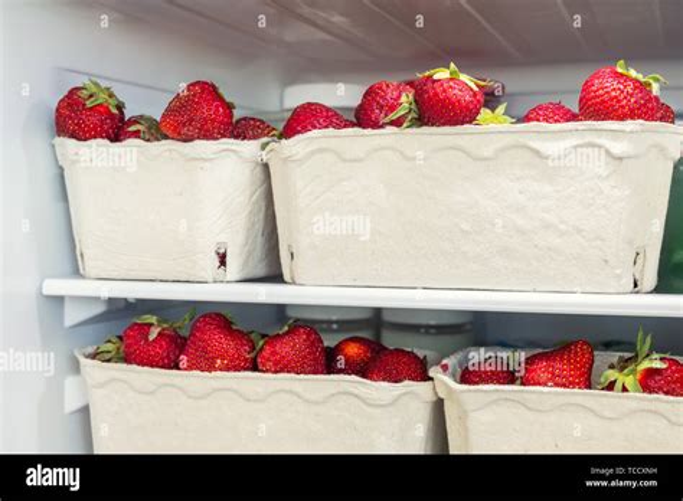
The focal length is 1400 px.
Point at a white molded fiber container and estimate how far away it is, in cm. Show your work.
Position in the image: (258, 412)
Opposite edges: (91, 403), (443, 421)
Apparent size = √((443 − 91)² + (421 − 403)²) = 352 px
Real size ≈ 19.0 cm
Distance = focal length × real size / apparent size = 1400 × 19.0 / 352 = 75.6 cm
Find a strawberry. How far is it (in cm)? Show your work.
Position in the image: (620, 95)
Opposite edges: (579, 97), (657, 94)
Apparent size = √((657 − 579)² + (97 − 94)²) = 78 px
Real size ≈ 3.9 cm
Distance = focal length × real size / apparent size = 1400 × 3.9 / 78 = 70.0 cm
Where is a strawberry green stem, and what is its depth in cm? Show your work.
Position in the image: (646, 81)
Opposite edges: (617, 65), (664, 84)
Apparent size = √((664 − 617)² + (84 − 65)²) = 51 px
Real size ≈ 2.6 cm
Distance = focal length × real size / apparent size = 1400 × 2.6 / 51 = 71.4 cm
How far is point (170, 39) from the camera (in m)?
0.864
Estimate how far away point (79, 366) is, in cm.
80.0
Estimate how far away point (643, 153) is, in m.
0.689
